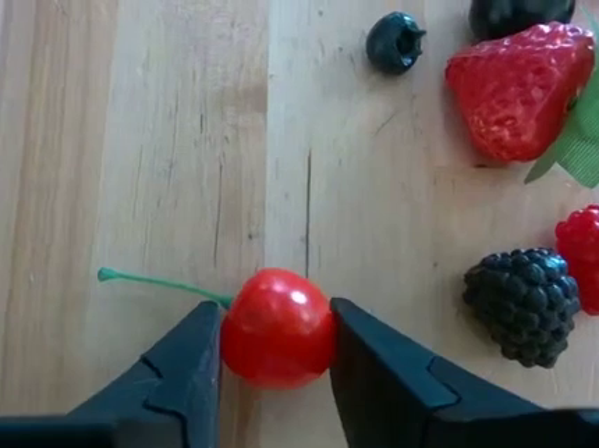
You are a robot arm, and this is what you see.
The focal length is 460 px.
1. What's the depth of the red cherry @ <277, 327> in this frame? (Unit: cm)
9.5 centimetres.
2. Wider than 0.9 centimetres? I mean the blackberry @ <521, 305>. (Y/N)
Y.
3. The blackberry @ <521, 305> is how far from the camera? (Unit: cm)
9.8 centimetres.
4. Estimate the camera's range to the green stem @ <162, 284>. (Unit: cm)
11.4 centimetres.
